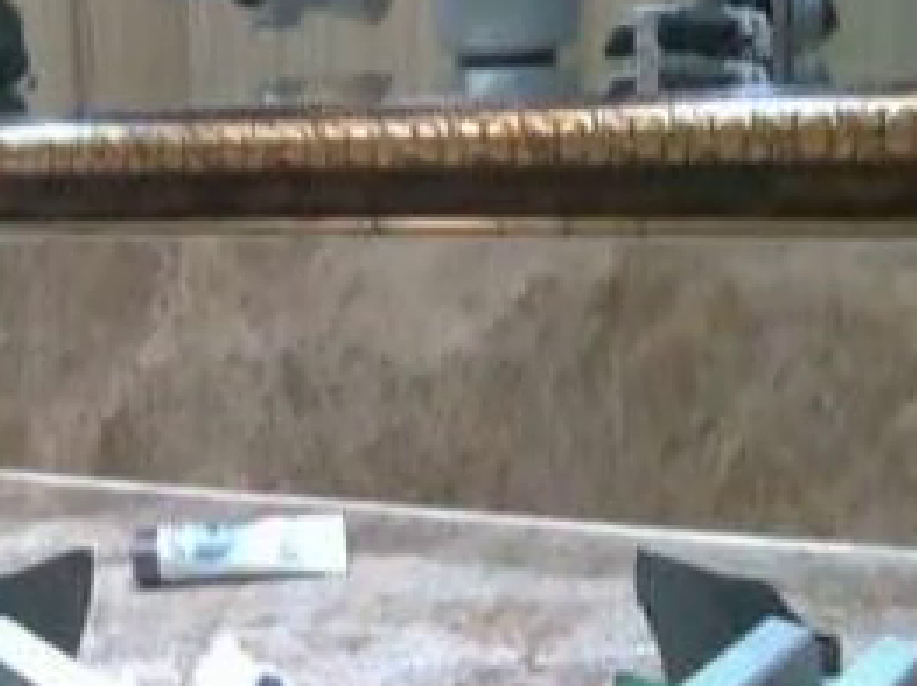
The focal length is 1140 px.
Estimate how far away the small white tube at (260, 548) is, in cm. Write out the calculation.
Actual span ≈ 11.4 cm
Opposite edges: (133, 556), (343, 543)
Apparent span = √((343 − 133)² + (556 − 543)²) = 210 px
Depth = focal length × actual span / apparent span = 1140 × 11.4 / 210 = 61.9 cm
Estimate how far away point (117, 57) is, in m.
2.875
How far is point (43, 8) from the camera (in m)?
2.553
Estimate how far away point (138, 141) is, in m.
0.690
